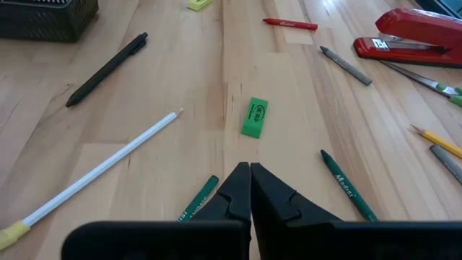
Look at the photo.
(1) Fill the blank with left or right so the sentence is incorrect for the camera view: 'The gripper is not to the ___ of the red crayon.'
Solution: left
(2) If y coordinates were measured upward from the bottom edge of the photo, which of the green eraser or the red crayon would have the larger y?
Solution: the red crayon
(3) Seen from the wrist camera, if the gripper carried a box over to the red crayon, which way would the gripper move, left or right?
Solution: right
